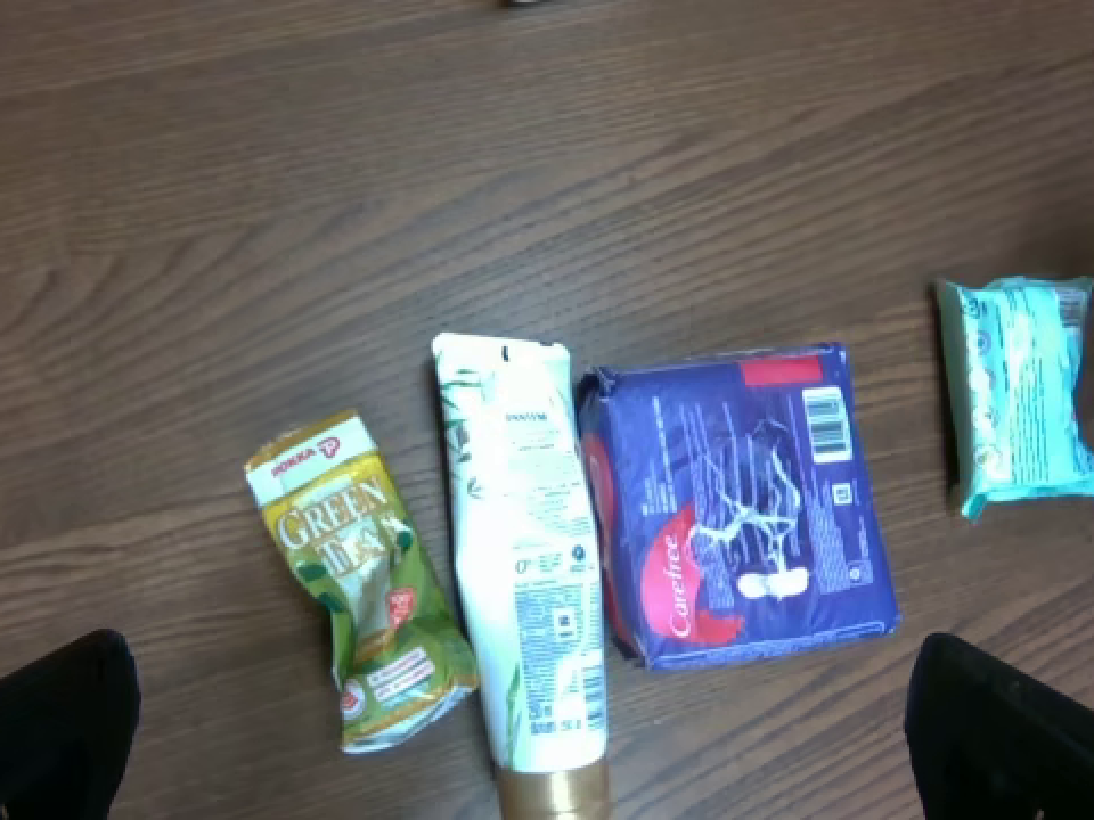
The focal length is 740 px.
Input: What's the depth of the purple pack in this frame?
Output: 30.7 centimeters
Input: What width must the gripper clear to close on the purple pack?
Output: 11.9 centimeters
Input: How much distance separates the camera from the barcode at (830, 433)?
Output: 31.9 centimeters
